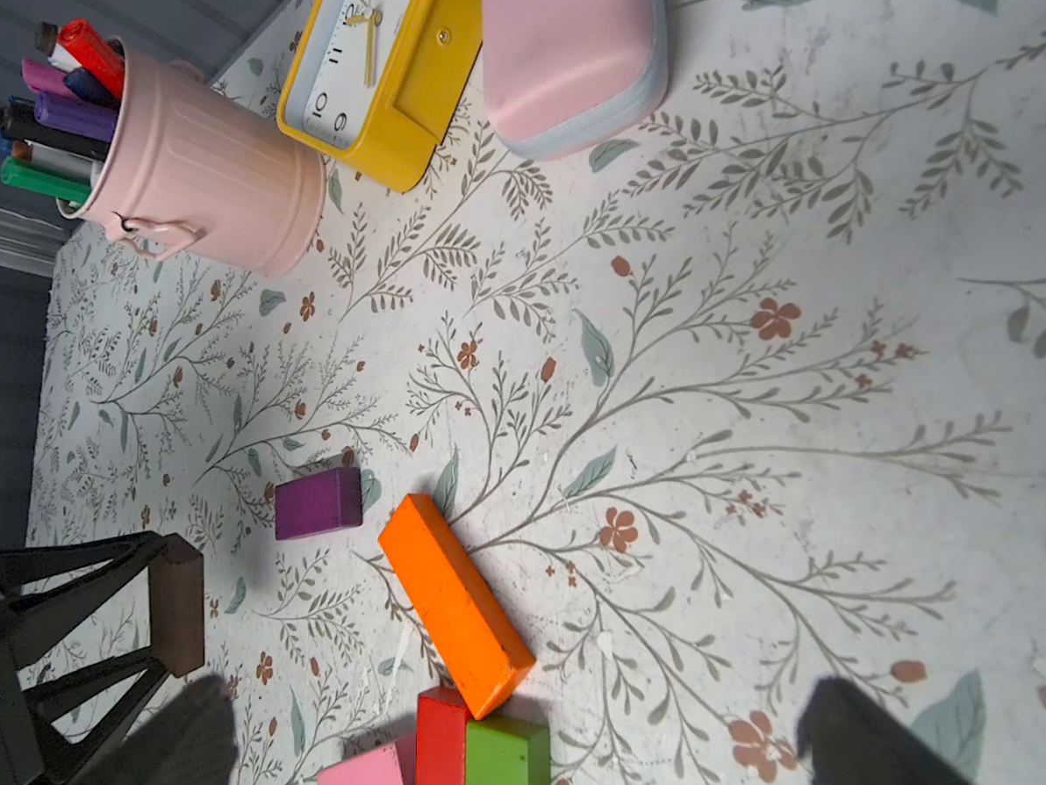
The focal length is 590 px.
Question: Check the length of the orange bar. Answer in centimetres. Answer in JSON.
Answer: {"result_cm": 9.1}

Question: From this photo, how wide is the orange bar? Answer in centimetres. Answer in JSON.
Answer: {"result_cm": 3.2}

Question: Which is closer: the green cube, the purple block @ <317, 505>? Answer in JSON.
Answer: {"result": "green cube"}

